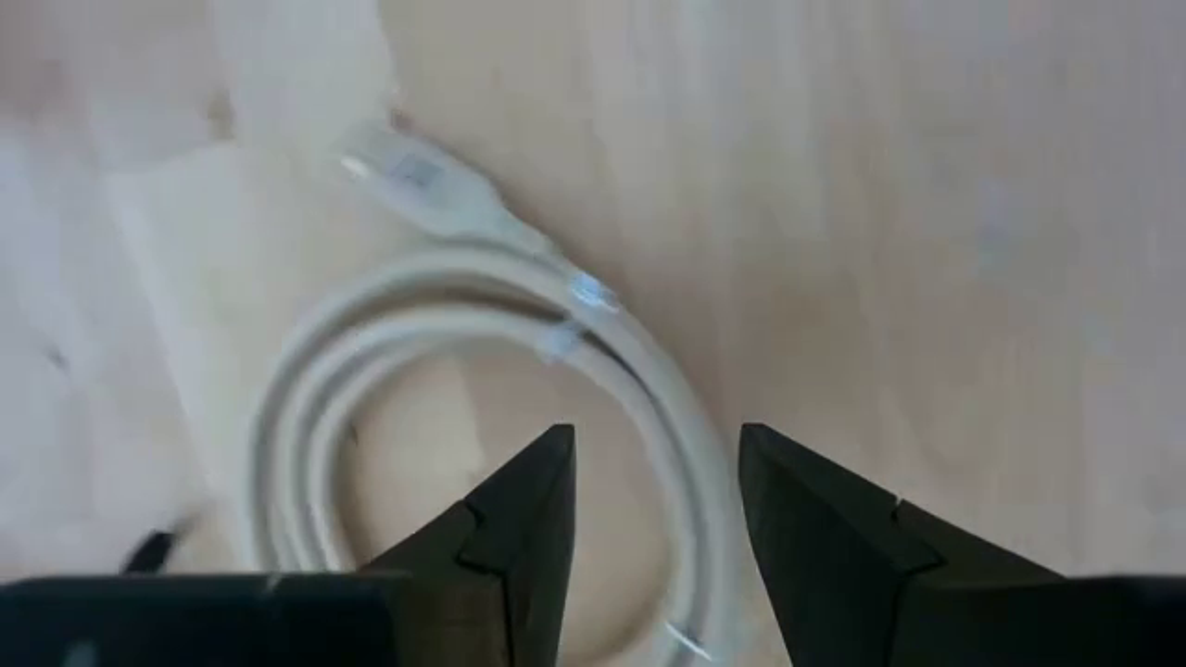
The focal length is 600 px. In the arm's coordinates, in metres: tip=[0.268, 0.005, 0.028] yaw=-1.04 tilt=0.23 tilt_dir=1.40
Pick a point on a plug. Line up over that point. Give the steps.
Plug: at (401, 171)
Spot straight below the gripper: (665, 397)
Offset right in the picture ~ -0.065 m
Offset up in the picture ~ 0.051 m
Picture right, in the arm's axes = (cos(yaw), sin(yaw)) = (cos(-1.04), sin(-1.04)) = (0.506, -0.862)
Picture up, in the arm's axes = (-sin(yaw), cos(yaw)) = (0.862, 0.506)
Move = offset right * picture right + offset up * picture up = -0.065 * (0.506, -0.862) + 0.051 * (0.862, 0.506) = (0.011, 0.082) m
Target = tip + move = (0.268, 0.005) + (0.011, 0.082) = (0.279, 0.087) m
Distance to move = sqrt(0.011**2 + 0.082**2) = 0.083 m
Lined up before moving (within 0.02 m)? 0.083 >= 0.02, so no
